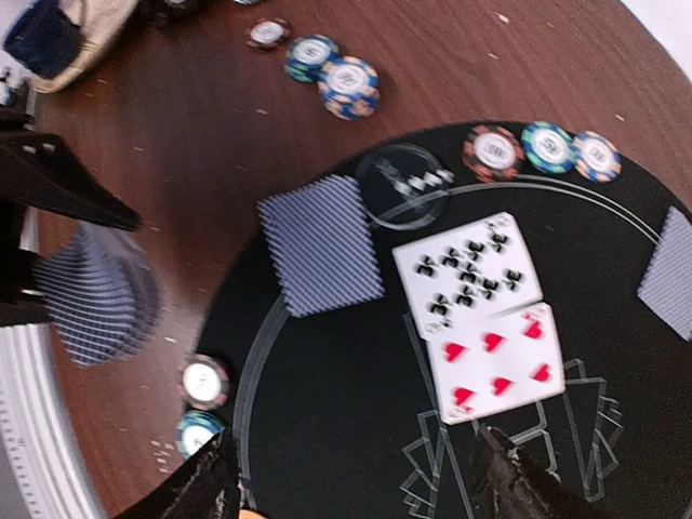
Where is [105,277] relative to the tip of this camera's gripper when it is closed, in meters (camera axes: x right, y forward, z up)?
(-0.106, 0.040, 0.046)

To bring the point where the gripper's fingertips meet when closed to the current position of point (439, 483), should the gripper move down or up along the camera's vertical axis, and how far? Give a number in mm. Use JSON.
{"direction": "down", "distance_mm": 96}

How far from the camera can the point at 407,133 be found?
25.7 centimetres

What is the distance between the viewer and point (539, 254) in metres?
0.228

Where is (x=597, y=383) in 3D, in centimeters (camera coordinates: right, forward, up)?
(17.1, 20.5, -8.8)

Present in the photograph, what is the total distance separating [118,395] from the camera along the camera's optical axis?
0.250 meters

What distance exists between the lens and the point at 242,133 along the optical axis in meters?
0.278

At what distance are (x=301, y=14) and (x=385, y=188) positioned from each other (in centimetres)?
20.8

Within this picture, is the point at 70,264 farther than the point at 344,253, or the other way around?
the point at 344,253

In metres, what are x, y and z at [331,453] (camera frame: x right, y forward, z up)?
(-0.013, 0.220, -0.131)

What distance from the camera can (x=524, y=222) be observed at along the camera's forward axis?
23.3 cm

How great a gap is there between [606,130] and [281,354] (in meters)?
0.307

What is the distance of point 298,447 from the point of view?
0.734 ft

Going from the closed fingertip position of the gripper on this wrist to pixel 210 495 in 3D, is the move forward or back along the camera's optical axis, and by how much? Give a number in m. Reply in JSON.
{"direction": "back", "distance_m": 0.021}

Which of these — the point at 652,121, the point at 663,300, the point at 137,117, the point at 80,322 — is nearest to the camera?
the point at 80,322

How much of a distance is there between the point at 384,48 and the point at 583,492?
38.4 centimetres

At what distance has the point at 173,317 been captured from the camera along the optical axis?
0.838 feet

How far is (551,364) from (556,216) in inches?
4.03

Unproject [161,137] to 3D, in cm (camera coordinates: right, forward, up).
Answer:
(-17.1, 29.0, 10.7)

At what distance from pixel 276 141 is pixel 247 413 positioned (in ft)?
0.665

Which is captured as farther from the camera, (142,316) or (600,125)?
(600,125)

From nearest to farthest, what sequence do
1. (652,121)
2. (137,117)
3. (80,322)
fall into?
1. (80,322)
2. (652,121)
3. (137,117)

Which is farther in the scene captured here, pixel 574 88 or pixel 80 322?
pixel 574 88

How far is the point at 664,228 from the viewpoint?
0.216 meters

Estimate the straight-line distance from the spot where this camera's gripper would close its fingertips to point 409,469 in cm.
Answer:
15.2

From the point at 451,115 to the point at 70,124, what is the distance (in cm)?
40.6

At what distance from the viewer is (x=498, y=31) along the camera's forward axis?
269 mm
